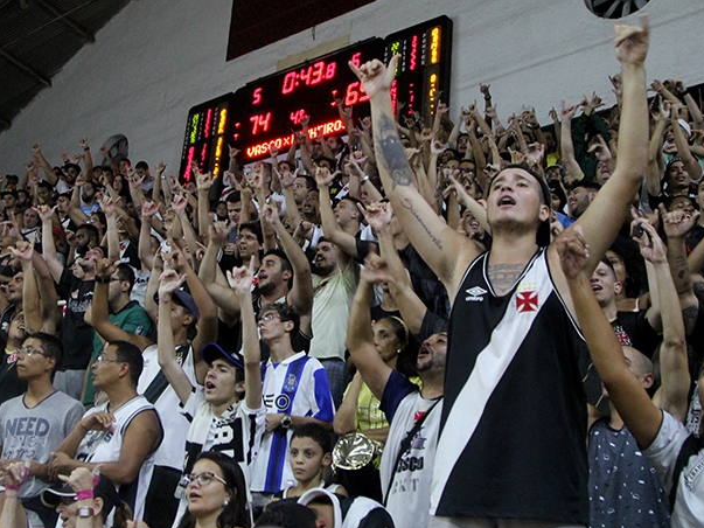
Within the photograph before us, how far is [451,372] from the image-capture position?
227 centimetres

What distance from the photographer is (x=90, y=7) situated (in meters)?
14.4

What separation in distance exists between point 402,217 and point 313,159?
20.5ft

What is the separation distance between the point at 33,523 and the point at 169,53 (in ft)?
33.9

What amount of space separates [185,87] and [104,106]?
1858 millimetres

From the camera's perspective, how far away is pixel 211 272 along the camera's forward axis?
18.4 ft

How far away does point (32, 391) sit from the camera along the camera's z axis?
4923 millimetres

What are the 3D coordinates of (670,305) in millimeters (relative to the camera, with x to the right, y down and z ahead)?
(1282, 167, 3646)

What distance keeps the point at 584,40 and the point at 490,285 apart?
729cm

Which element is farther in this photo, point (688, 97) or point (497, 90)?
point (497, 90)

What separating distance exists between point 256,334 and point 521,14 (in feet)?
21.7

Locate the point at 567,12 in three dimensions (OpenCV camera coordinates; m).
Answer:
(2.22, -2.58, 9.25)

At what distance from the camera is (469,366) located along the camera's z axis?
7.30ft

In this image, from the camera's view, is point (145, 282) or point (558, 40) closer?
point (145, 282)

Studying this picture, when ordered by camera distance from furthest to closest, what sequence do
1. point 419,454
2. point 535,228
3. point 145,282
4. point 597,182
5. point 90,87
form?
point 90,87 → point 145,282 → point 597,182 → point 419,454 → point 535,228

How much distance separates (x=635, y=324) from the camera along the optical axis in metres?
4.47

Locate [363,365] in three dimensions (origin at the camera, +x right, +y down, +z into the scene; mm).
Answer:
(48, 419, 3735)

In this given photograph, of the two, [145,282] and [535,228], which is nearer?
[535,228]

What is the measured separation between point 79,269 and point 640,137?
5.18 m

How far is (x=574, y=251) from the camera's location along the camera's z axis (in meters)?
2.18

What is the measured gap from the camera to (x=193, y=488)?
3547 mm

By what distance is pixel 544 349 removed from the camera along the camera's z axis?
7.12ft

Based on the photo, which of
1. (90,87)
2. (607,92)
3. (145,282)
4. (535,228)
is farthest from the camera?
(90,87)
